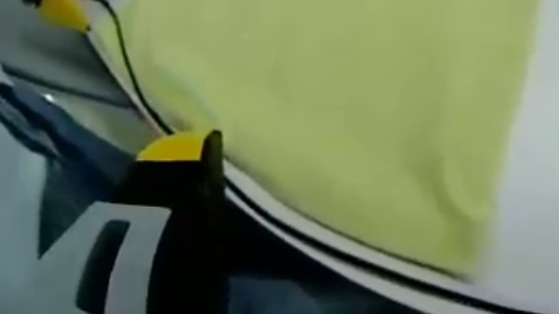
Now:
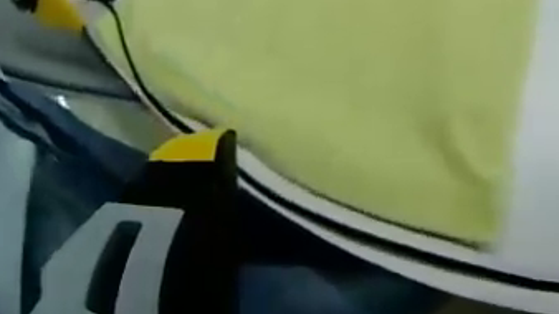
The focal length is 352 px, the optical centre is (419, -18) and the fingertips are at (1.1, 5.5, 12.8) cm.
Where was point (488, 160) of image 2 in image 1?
[474, 200]
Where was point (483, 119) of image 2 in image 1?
[471, 162]
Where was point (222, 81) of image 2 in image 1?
[222, 102]
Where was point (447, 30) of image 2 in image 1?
[443, 77]
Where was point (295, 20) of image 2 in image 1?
[298, 53]
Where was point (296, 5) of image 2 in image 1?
[300, 38]
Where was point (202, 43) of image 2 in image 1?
[205, 64]
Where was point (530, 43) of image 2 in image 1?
[519, 96]
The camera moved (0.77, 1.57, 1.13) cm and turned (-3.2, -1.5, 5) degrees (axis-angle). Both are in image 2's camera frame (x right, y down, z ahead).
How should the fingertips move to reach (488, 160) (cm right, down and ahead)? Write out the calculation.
Same point in image 1: (474, 200)
Lens distortion: too large to triangulate
Depth ≈ 12.7 cm
Right of the camera ≈ 2.8 cm
Down from the camera ≈ 7.2 cm
Offset = (right, down, depth) - fingertips = (2.8, 7.2, 12.7) - (1.1, 5.5, 12.8) = (1.7, 1.7, -0.1) cm
Between the fingers? maybe
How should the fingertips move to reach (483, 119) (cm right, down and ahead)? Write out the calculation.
Same point in image 1: (471, 162)
Lens distortion: too large to triangulate
Depth ≈ 13.9 cm
Right of the camera ≈ 2.7 cm
Down from the camera ≈ 5.8 cm
Offset = (right, down, depth) - fingertips = (2.7, 5.8, 13.9) - (1.1, 5.5, 12.8) = (1.6, 0.3, 1.1) cm
Between the fingers? maybe
